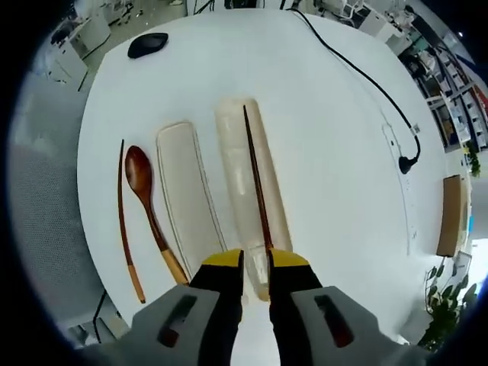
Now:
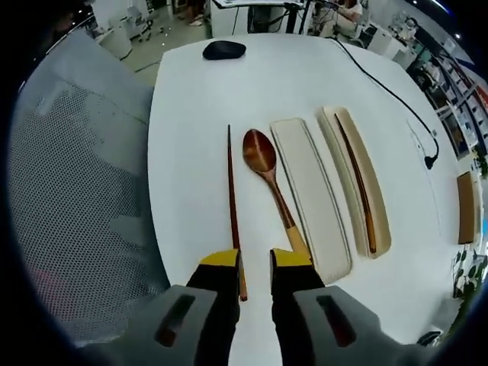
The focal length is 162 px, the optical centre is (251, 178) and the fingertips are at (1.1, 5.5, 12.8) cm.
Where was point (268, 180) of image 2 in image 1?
[143, 199]
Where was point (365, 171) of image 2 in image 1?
[267, 170]
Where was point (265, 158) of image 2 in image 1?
[141, 177]
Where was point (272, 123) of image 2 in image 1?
[159, 132]
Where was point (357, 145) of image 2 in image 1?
[262, 138]
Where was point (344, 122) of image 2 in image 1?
[252, 114]
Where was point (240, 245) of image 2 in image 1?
[132, 262]
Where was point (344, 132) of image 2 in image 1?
[249, 126]
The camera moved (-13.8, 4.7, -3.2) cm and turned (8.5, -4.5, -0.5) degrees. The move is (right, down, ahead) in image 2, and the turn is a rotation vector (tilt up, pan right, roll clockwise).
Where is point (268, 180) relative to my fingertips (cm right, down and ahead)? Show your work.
In image 1: (143, 199)
Lens distortion: too large to triangulate
Depth ≈ 19.8 cm
Right of the camera = (x − centre x) × depth ÷ focal length = (268 − 251) × 19.8 ÷ 162 = 2.1 cm
Down from the camera = (y − centre y) × depth ÷ focal length = (180 − 178) × 19.8 ÷ 162 = 0.2 cm
Offset = (right, down, depth) − fingertips = (2.1, 0.2, 19.8) − (1.1, 5.5, 12.8) = (1.0, -5.3, 7.0) cm
Between the fingers? no
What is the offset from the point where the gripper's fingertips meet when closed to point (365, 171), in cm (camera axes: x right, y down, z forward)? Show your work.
In image 1: (267, 170)
Lens distortion: too large to triangulate
Depth ≈ 19.9 cm
Right of the camera ≈ 17.1 cm
Down from the camera ≈ -1.1 cm
Offset = (right, down, depth) − fingertips = (17.1, -1.1, 19.9) − (1.1, 5.5, 12.8) = (16.0, -6.6, 7.1) cm
Between the fingers? no
